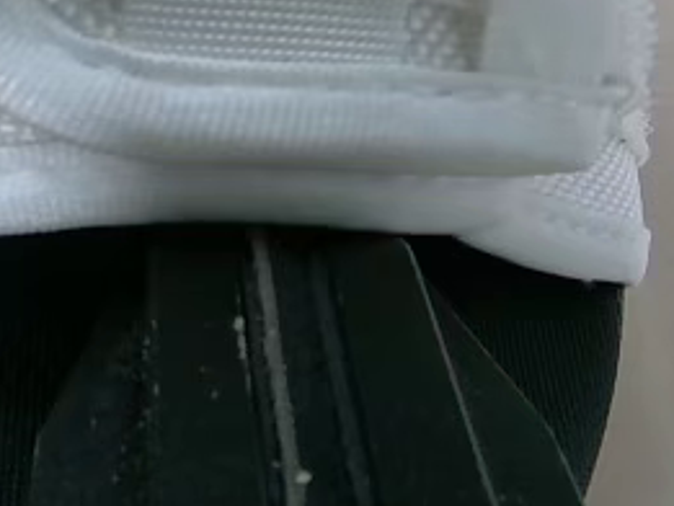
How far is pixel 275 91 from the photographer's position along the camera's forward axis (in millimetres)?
69

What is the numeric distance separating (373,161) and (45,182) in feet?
0.078

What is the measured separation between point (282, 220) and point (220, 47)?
1.5 centimetres

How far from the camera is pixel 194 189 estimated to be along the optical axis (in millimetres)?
73

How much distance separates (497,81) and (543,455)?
2.7 cm

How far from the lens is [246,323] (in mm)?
67

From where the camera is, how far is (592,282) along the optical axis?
111 mm

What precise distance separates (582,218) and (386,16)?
3.7cm

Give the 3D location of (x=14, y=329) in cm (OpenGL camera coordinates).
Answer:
(-2.6, -0.6, -7.9)

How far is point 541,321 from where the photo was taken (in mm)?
106

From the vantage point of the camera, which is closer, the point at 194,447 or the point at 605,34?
the point at 194,447

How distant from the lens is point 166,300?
0.226 feet

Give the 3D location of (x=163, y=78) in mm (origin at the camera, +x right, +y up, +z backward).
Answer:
(-12, 12, -67)

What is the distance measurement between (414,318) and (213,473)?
17 millimetres

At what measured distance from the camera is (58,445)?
65 mm

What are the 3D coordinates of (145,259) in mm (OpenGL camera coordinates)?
(-14, -1, -76)

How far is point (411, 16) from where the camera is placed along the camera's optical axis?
7.4cm

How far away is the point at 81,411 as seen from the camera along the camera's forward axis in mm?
67

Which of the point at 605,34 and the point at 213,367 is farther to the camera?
the point at 605,34
